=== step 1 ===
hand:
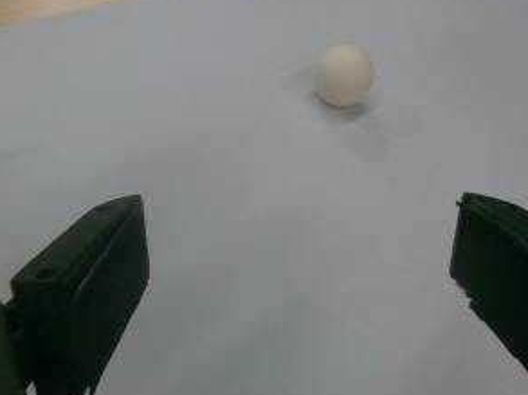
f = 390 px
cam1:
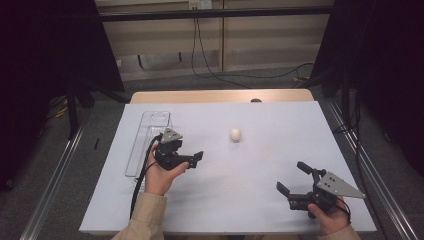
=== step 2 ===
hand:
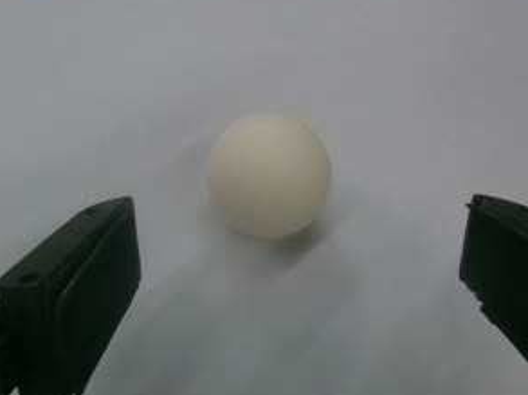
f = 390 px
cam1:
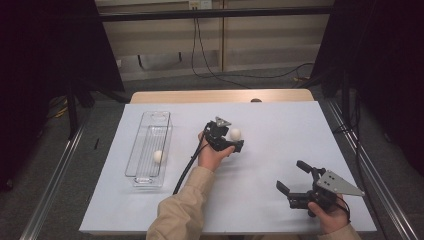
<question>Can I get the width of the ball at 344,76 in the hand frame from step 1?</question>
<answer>38 millimetres</answer>
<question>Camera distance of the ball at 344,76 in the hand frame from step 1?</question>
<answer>247 millimetres</answer>
